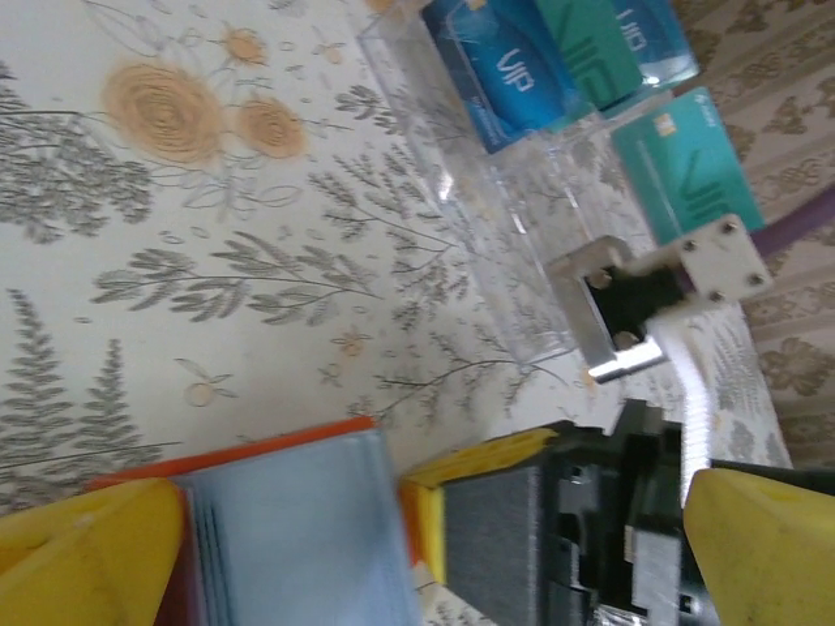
By how much should the gripper move forward to bring its tips level with the teal card at (683, 168)? (Unit: centimetres) Format: JSON
Answer:
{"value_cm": 21.1}
Horizontal alignment with the teal card at (683, 168) requires moving which way, left or right? Format: JSON
Answer:
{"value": "right"}
Which way in the onboard image, up or down, gets the tool pointing at the teal card at (683, 168)? Format: JSON
Answer:
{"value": "up"}
